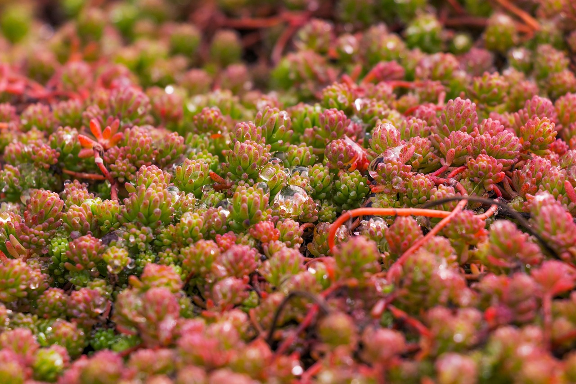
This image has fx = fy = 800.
Operator: Please estimate the real-world length of the star-shaped leaf rosette located at (101,147), taking its longest visible dimension.
Robot: 1.0 inches
Operator: how far is the water droplet located at (291,199) from the dried stem located at (303,323) in real life
(A) 1.1 inches
(B) 0.5 inches
(C) 0.7 inches
(D) 1.8 inches
Robot: (D) 1.8 inches
Operator: What gripper opening do I need for the star-shaped leaf rosette located at (101,147)?
Robot: 0.5 inches
Operator: What depth would a depth sensor at the camera report for the orange stem located at (380,213)?
(A) 39.8 inches
(B) 18.8 inches
(C) 8.8 inches
Robot: (C) 8.8 inches
Operator: Compare the star-shaped leaf rosette located at (101,147) with the dried stem located at (303,323): which one is closer to the camera?
(A) the star-shaped leaf rosette
(B) the dried stem
Robot: (B) the dried stem
